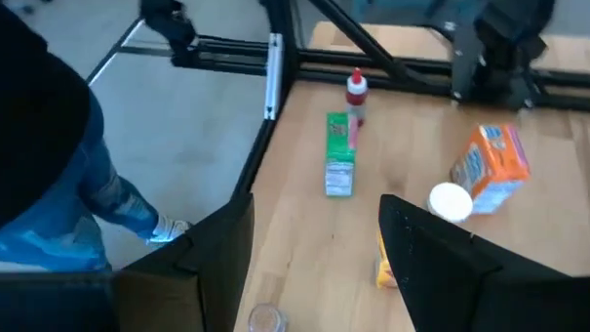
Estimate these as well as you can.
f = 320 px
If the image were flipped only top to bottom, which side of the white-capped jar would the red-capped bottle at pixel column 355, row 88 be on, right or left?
left
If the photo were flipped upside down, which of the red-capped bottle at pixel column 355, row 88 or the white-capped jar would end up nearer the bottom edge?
the red-capped bottle
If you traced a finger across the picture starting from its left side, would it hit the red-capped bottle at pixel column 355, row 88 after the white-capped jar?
no
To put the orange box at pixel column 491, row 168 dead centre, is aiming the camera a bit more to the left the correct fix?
no
